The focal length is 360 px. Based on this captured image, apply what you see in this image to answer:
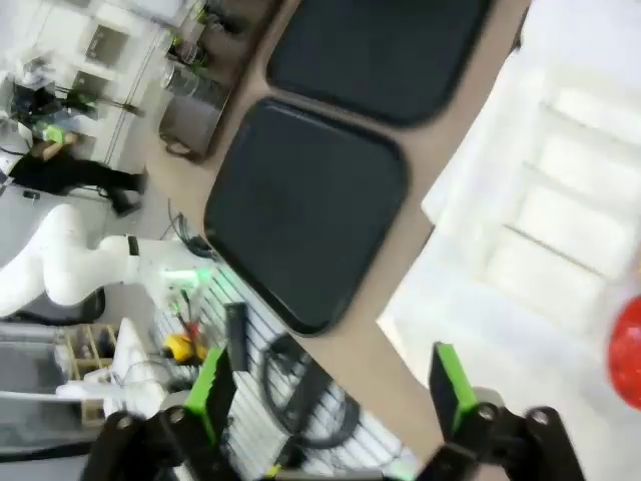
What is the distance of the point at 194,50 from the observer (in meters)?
0.662

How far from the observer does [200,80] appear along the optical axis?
2.021ft

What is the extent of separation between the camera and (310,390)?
0.623 metres

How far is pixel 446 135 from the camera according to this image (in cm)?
35.4

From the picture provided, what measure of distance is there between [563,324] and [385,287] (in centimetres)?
19.6

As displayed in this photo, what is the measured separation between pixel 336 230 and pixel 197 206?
33.5 cm

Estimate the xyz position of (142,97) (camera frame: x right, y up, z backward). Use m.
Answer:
(-1.836, 1.541, -3.203)

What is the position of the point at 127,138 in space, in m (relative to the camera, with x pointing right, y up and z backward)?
(-2.020, 1.136, -3.303)

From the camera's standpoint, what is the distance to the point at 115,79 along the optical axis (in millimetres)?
2995

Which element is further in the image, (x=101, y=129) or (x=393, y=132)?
(x=101, y=129)

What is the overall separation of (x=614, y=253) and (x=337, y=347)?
1.034 feet

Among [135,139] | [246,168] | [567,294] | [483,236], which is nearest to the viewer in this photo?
[567,294]

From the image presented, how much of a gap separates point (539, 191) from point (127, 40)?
12.810 feet

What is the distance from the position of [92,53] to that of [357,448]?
3.832 meters

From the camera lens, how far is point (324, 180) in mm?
457

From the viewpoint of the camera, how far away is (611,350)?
20.1 centimetres

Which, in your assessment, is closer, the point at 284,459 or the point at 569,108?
the point at 569,108

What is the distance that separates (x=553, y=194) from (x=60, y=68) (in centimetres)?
390.9

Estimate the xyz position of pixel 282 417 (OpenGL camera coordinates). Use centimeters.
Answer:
(-7.5, -33.4, -66.0)

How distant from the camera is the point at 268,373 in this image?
704 mm

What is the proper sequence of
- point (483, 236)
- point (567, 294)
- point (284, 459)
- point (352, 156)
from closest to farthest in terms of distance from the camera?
point (567, 294) → point (483, 236) → point (352, 156) → point (284, 459)

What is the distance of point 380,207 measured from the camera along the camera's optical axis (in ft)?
1.310

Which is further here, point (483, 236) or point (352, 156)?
point (352, 156)
